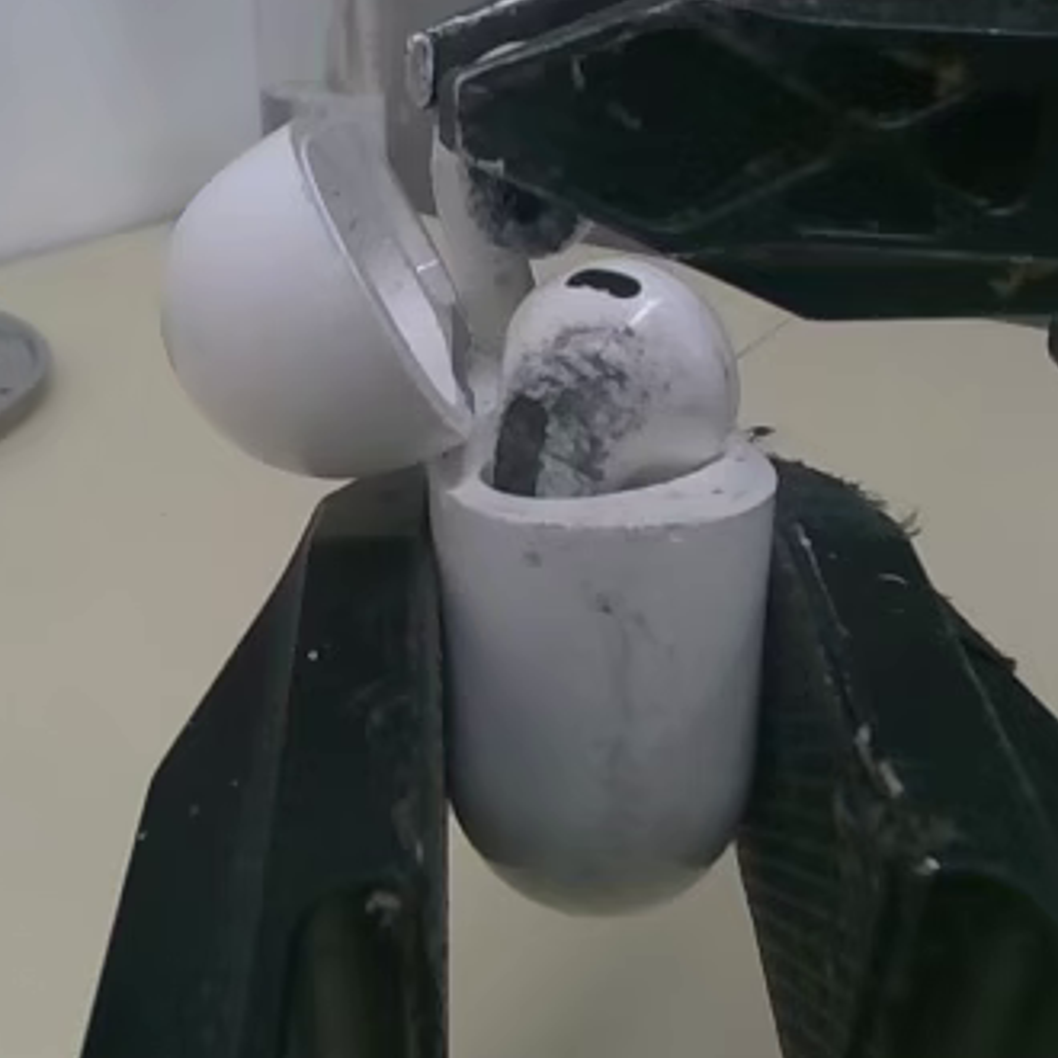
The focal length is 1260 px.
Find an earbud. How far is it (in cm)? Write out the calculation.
Position in the image: (620, 373)
Endpoints: (501, 378), (735, 378)
Span in the image = 735 - 501 = 234 px
Physical span ≈ 1.4 cm
Depth = focal length * physical span / span in the image = 1260 * 1.4 / 234 = 7.5 cm
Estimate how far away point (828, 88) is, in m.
0.076
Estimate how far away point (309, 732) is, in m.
0.063
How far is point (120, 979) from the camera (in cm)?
5.6
